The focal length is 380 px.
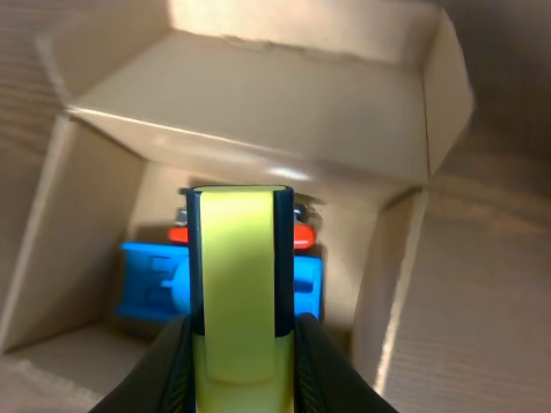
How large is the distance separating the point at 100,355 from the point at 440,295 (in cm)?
22.4

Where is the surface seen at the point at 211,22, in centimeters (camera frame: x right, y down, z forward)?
(-4.8, -13.8, 27.7)

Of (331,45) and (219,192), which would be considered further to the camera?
(331,45)

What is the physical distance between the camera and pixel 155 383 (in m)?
0.060

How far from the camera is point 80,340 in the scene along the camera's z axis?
231mm

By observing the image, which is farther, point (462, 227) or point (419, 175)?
point (462, 227)

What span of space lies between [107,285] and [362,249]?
0.192m

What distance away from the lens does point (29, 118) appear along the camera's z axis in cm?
31.0

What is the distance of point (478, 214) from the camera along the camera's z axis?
0.267 meters

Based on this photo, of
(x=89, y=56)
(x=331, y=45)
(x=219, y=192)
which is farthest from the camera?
(x=331, y=45)

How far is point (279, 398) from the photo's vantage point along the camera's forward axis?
8.0cm

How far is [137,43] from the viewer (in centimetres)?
24.7

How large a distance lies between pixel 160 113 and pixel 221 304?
0.152m

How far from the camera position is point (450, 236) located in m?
0.267

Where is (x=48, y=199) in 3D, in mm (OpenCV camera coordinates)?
(-122, -4, 193)

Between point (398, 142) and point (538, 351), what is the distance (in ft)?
0.572

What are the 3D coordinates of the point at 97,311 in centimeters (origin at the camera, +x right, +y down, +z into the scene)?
(-13.3, 7.9, 27.2)

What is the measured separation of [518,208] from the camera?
0.870ft

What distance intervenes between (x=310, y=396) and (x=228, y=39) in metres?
0.269

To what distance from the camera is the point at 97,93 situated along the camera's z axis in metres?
0.210

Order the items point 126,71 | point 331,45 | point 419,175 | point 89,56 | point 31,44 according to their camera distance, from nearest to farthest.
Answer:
1. point 419,175
2. point 89,56
3. point 126,71
4. point 331,45
5. point 31,44

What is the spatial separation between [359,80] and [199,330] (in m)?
0.214

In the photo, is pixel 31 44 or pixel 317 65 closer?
pixel 317 65
